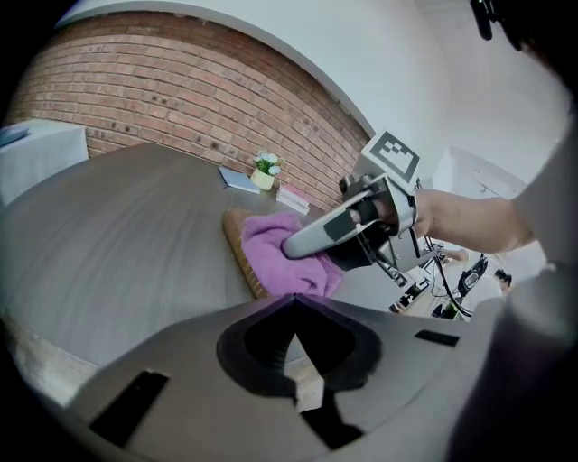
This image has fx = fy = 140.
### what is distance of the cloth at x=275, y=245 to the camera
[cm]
Around 14.0 cm.

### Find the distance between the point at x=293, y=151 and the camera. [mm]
It's roughly 746 mm from the lens.

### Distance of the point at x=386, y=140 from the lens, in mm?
Roughly 118 mm.

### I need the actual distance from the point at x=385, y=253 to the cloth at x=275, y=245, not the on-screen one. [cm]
12.2 cm

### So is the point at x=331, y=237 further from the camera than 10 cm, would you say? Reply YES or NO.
YES

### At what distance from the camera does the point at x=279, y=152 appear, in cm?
The point at x=279, y=152 sits about 72.0 cm away.

